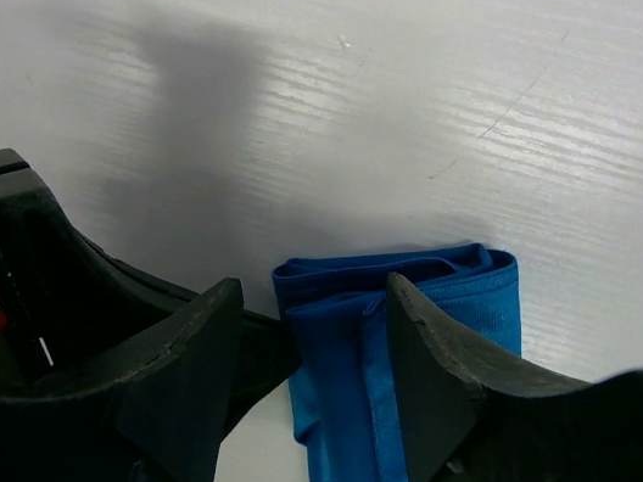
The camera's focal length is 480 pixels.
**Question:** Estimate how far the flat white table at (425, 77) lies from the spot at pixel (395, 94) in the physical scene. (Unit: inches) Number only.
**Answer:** 0.5

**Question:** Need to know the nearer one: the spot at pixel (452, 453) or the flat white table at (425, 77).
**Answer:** spot at pixel (452, 453)

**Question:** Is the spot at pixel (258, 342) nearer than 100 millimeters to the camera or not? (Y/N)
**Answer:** N

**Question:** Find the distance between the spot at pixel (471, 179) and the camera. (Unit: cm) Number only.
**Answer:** 17.4

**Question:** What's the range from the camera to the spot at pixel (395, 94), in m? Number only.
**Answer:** 0.170

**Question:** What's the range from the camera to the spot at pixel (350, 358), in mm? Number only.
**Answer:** 177

